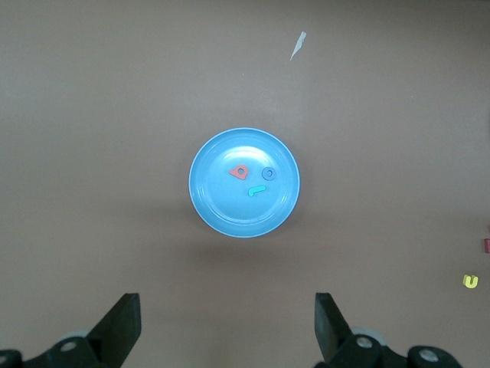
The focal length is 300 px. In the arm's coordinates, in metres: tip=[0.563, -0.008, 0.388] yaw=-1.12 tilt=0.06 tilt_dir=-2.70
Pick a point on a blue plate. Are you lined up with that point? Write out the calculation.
Blue plate: pixel (243, 176)
Where the gripper would land: (242, 189)
Error right in the picture ≈ 0.004 m
Error up in the picture ≈ 0.024 m
Picture right, in the arm's axes = (cos(yaw), sin(yaw)) = (cos(-1.12), sin(-1.12)) = (0.436, -0.900)
Picture up, in the arm's axes = (-sin(yaw), cos(yaw)) = (0.900, 0.436)
Move = error right × picture right + error up × picture up = 0.004 × (0.436, -0.900) + 0.024 × (0.900, 0.436) = (0.023, 0.007) m
Target = tip + move = (0.563, -0.008) + (0.023, 0.007) = (0.586, -0.001) m
Length of the move = √(0.023² + 0.007²) = 0.024 m
Lined up (within 0.02 m)? 0.024 ≥ 0.02, so no
